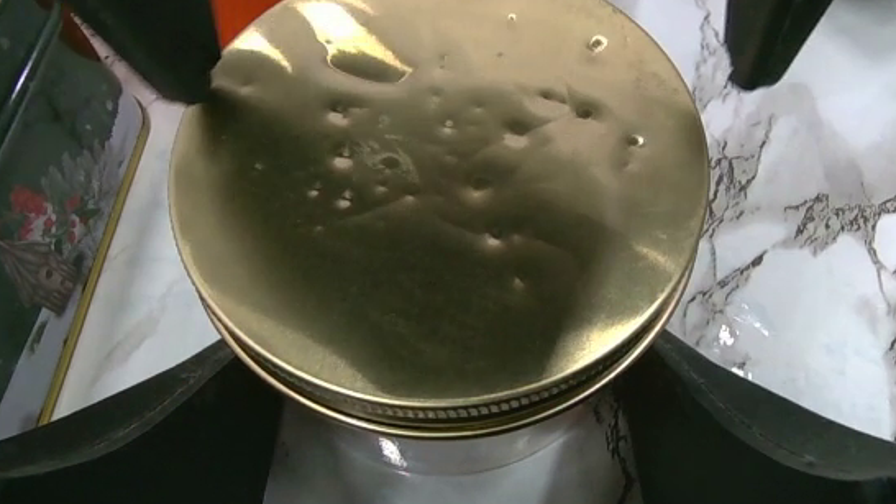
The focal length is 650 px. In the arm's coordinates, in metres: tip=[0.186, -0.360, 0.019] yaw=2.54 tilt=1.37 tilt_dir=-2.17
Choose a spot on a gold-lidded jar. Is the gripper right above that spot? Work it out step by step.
Gold-lidded jar: at (438, 173)
Where the gripper would land: (461, 328)
Offset right in the image ≈ 0.001 m
Offset up in the image ≈ -0.001 m
Image right, in the arm's axes = (cos(yaw), sin(yaw)) = (cos(2.54), sin(2.54)) = (-0.824, 0.566)
Image up, in the arm's axes = (-sin(yaw), cos(yaw)) = (-0.566, -0.824)
Move = offset right × image right + offset up × image up = 0.001 × (-0.824, 0.566) + (-0.001) × (-0.566, -0.824) = (0.000, 0.001) m
Goal = tip + move = (0.186, -0.360) + (0.000, 0.001) = (0.186, -0.359) m
Length of the move = √(0.000² + 0.001²) = 0.001 m
Lined up (within 0.02 m)? 0.001 < 0.02, so yes
